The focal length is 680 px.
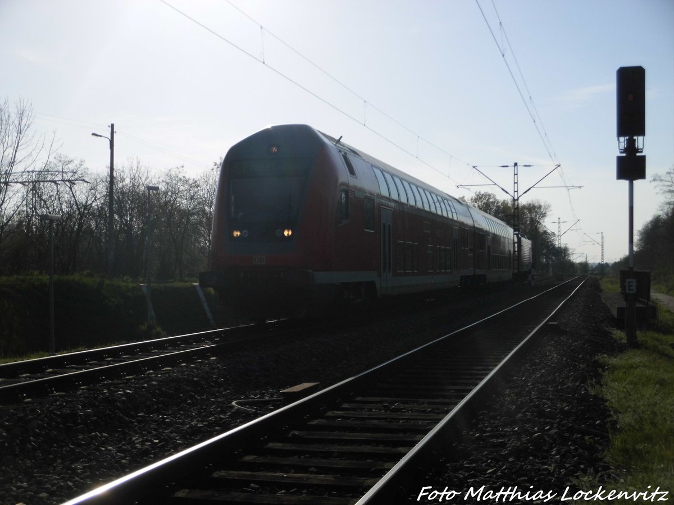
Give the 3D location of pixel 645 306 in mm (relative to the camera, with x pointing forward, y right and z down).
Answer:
(18625, 8485, 1493)

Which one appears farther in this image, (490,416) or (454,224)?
(454,224)

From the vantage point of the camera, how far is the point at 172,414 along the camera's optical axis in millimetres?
6781

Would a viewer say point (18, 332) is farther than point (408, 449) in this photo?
Yes

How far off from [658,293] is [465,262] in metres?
26.4

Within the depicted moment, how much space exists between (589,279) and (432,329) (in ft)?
222

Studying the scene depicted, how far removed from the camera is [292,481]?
4371 millimetres

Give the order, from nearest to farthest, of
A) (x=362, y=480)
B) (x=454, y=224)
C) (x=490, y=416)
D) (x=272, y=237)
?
(x=362, y=480)
(x=490, y=416)
(x=272, y=237)
(x=454, y=224)

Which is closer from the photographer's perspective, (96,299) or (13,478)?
(13,478)

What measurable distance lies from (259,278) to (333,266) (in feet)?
4.90

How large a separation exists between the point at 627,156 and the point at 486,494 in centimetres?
989

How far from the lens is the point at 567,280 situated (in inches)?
2800

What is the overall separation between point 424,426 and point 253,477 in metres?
2.02

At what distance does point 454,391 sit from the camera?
7.92 metres

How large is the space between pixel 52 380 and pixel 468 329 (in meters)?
9.28

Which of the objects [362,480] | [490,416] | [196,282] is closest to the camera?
[362,480]

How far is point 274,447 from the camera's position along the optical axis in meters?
5.15

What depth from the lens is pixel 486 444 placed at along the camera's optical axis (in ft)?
17.9

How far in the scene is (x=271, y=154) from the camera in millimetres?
13492

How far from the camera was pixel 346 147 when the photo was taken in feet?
50.6

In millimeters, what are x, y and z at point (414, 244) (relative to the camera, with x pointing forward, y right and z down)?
(19438, 2220, -234)

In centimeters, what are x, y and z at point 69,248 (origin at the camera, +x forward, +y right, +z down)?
(3325, -1313, -18)

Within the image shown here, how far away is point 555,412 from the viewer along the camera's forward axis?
21.5 feet
